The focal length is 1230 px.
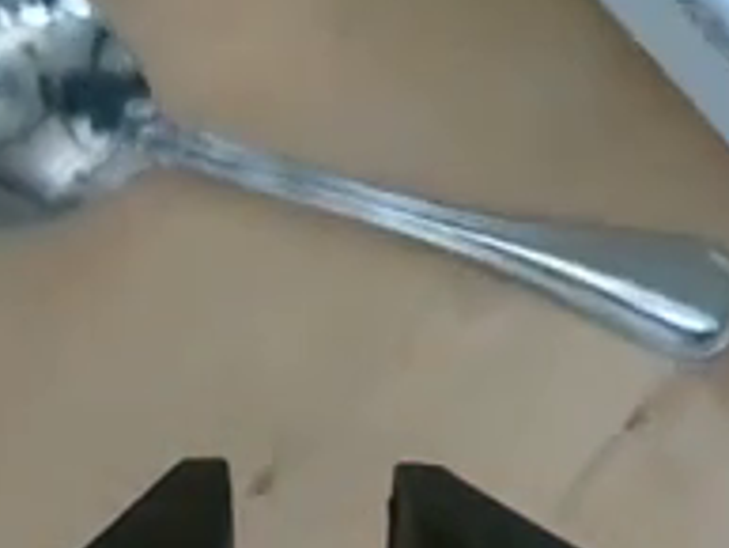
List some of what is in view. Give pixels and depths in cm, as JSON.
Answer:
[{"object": "spoon", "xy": [81, 115], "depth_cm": 16.8}]

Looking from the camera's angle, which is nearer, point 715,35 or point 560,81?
point 715,35

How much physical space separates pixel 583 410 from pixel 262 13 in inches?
3.74

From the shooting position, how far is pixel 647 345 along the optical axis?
237 millimetres

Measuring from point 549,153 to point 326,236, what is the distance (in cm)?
4.4

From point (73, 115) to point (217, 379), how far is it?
53mm

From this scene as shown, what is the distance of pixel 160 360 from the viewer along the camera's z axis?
0.638 feet

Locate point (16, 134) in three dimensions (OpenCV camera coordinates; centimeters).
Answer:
(-4.7, -1.9, 16.2)

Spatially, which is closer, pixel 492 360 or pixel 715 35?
pixel 715 35

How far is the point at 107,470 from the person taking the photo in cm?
19.4

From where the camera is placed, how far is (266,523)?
0.208 meters

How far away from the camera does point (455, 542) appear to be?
0.286ft

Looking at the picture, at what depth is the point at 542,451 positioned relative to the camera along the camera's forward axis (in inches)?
9.07

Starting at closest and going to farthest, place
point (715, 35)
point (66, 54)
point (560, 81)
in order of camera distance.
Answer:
point (66, 54) → point (715, 35) → point (560, 81)

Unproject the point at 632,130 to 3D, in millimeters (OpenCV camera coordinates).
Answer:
(46, -25, 228)

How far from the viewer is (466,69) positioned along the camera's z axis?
0.211 m

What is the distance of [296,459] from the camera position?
0.208 m

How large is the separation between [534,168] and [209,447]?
7.4 cm
